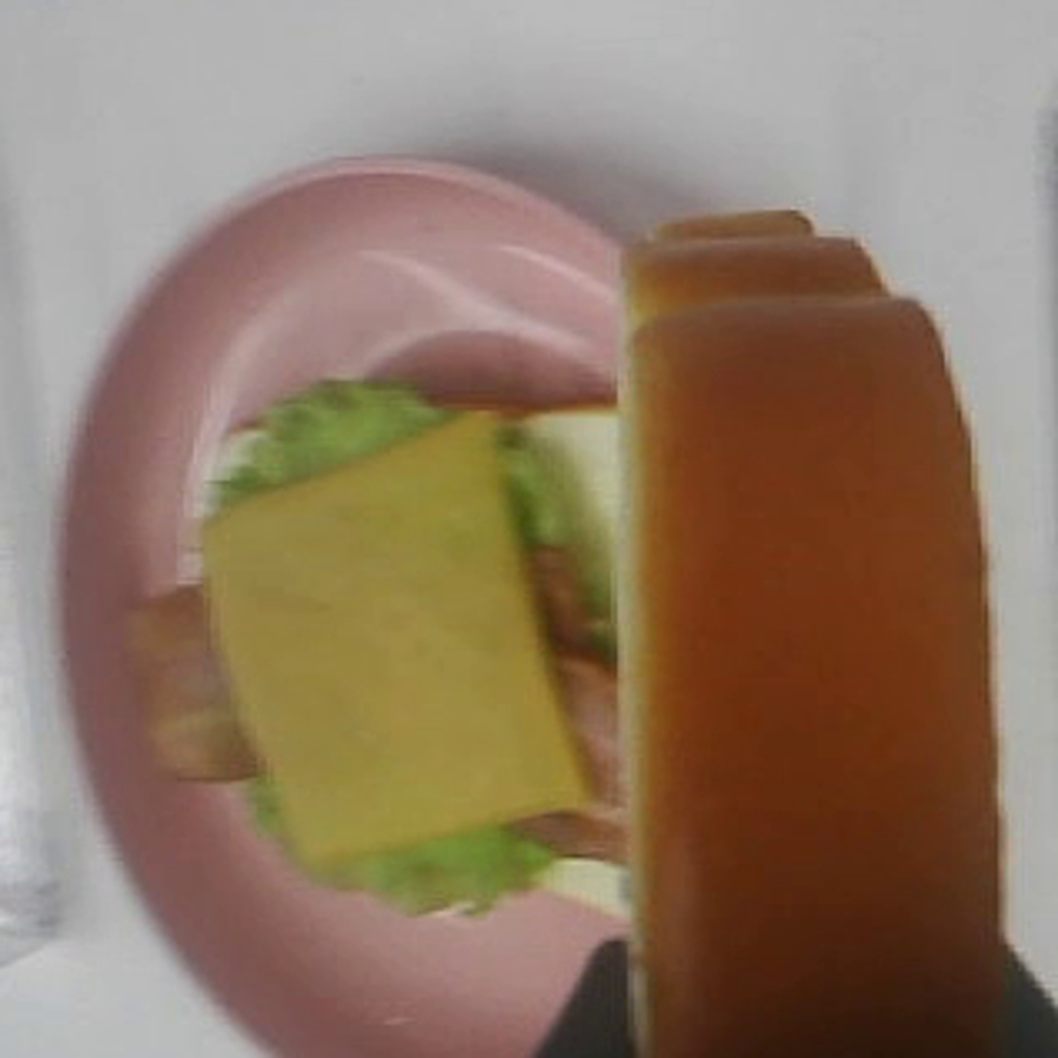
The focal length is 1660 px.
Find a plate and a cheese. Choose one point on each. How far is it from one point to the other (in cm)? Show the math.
Plate: pixel (425, 275), depth ≈ 36.1 cm
Cheese: pixel (368, 585), depth ≈ 34.4 cm
Gap across the image ≈ 6.8 cm
Depth gap = 36.1 − 34.4 = 1.7 cm
Total distance = √(gap across the image² + depth gap²) = √(6.8² + 1.7²) = 7.0 cm
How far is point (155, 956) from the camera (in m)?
0.44
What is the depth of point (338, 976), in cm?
39.3
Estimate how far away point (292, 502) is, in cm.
35.7
